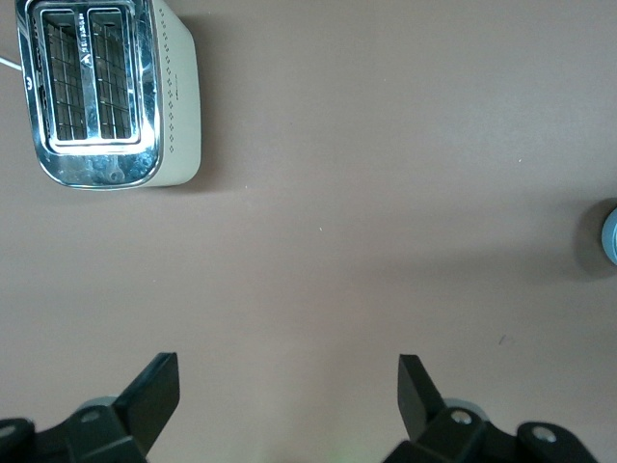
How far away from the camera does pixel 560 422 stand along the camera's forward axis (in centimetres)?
66.7

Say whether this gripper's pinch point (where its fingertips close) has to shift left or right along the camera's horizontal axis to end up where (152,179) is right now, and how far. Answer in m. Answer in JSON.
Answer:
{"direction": "left", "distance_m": 0.184}

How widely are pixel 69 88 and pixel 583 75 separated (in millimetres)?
729

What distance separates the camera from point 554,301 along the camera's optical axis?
2.076 feet

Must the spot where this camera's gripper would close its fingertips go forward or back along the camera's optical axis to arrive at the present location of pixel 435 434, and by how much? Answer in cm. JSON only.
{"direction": "back", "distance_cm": 6.4}

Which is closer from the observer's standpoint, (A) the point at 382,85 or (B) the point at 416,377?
(B) the point at 416,377

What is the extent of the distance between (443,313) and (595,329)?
10.46 inches

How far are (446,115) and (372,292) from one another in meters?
0.31

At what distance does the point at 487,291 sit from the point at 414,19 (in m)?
0.45

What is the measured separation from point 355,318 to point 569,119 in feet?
1.54

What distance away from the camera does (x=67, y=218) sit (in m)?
0.62

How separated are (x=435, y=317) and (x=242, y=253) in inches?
13.62

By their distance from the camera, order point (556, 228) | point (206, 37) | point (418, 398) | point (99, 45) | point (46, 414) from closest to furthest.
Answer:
1. point (418, 398)
2. point (99, 45)
3. point (206, 37)
4. point (556, 228)
5. point (46, 414)

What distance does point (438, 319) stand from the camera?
639mm

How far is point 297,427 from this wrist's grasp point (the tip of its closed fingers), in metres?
0.58

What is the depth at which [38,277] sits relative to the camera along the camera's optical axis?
63.3 centimetres

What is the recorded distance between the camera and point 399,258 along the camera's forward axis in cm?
62.3

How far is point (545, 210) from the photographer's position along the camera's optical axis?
0.61 m

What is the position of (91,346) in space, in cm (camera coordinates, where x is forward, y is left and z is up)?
(65.1, 38.7, -19.5)

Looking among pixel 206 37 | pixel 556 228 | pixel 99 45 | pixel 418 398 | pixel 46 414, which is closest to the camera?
pixel 418 398

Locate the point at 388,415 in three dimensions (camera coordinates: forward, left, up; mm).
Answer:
(667, -137, -322)

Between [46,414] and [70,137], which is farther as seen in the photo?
[46,414]

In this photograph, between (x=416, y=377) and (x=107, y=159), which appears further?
(x=107, y=159)

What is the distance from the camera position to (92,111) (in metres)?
0.43

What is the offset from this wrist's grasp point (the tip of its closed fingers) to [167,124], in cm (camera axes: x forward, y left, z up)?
(27.7, 16.1, 19.4)

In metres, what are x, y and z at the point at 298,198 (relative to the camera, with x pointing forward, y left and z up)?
(0.609, 0.021, 0.061)

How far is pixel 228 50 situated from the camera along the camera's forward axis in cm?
57.5
